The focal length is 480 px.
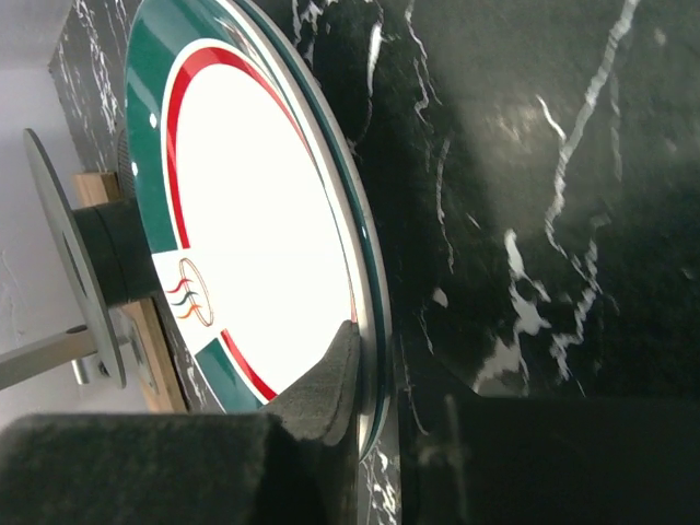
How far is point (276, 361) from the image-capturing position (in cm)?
23.3

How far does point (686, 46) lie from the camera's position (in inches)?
2.90

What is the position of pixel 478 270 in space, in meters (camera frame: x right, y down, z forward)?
(0.035, 0.002, 0.126)

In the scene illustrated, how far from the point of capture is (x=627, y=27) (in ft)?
0.262

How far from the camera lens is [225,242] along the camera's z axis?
23.6cm

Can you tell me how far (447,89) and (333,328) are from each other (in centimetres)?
10.2

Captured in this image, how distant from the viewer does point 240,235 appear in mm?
222

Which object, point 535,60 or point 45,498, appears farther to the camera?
point 535,60

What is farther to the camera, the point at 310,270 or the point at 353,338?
the point at 310,270

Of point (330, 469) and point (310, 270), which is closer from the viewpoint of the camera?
point (330, 469)

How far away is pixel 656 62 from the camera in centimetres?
7.8

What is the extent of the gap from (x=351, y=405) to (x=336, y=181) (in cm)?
5.8

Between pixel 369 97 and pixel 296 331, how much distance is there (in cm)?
10.8

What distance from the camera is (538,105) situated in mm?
98

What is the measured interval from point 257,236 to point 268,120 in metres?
0.056

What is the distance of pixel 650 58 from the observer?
0.257ft

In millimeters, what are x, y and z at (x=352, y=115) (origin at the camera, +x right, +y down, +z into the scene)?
(1, -46, 151)

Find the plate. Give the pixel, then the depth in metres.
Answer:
(251, 219), 0.209 metres
